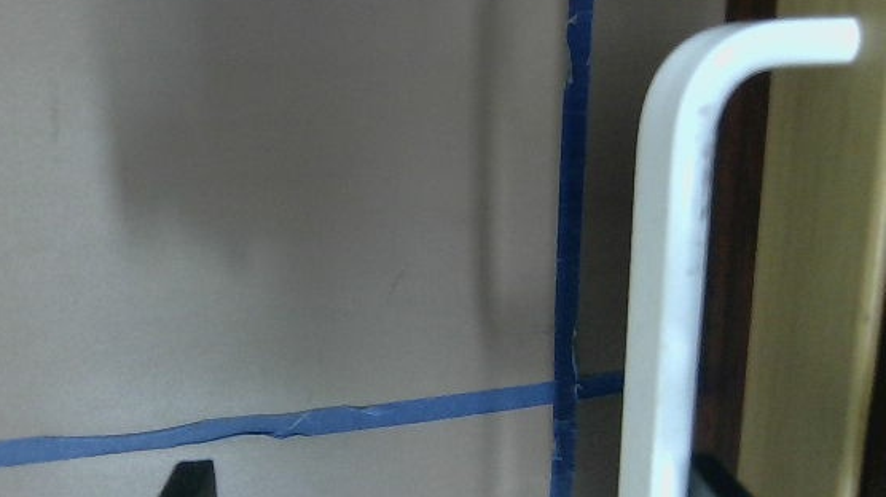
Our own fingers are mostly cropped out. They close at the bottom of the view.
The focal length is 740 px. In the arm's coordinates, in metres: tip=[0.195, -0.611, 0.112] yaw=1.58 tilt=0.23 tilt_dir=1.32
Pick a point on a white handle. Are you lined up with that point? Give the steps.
White handle: pixel (671, 303)
Going straight down, the gripper lands at: (344, 312)
Gap right in the picture ≈ 0.053 m
Gap up in the picture ≈ 0.035 m
Picture right, in the arm's axes = (cos(yaw), sin(yaw)) = (cos(1.58), sin(1.58)) = (-0.009, 1.000)
Picture up, in the arm's axes = (-sin(yaw), cos(yaw)) = (-1.000, -0.009)
Move = gap right × picture right + gap up × picture up = 0.053 × (-0.009, 1.000) + 0.035 × (-1.000, -0.009) = (-0.035, 0.053) m
New position = tip + move = (0.195, -0.611) + (-0.035, 0.053) = (0.160, -0.558) m
Distance to move = √((-0.035)² + 0.053²) = 0.064 m
Lined up (within 0.02 m)? 0.064 ≥ 0.02, so no
